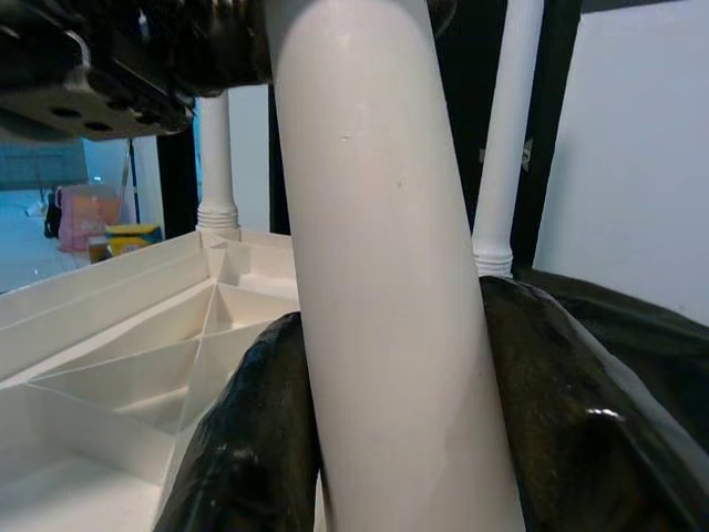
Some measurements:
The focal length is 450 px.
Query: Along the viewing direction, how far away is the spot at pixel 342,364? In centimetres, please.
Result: 7.3 cm
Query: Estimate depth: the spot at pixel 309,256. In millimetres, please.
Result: 79 mm
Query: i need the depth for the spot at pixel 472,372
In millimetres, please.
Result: 75 mm
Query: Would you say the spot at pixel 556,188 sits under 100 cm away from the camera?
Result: yes
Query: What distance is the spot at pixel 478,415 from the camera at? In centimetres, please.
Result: 7.4 cm
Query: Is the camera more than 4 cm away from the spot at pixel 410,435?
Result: yes
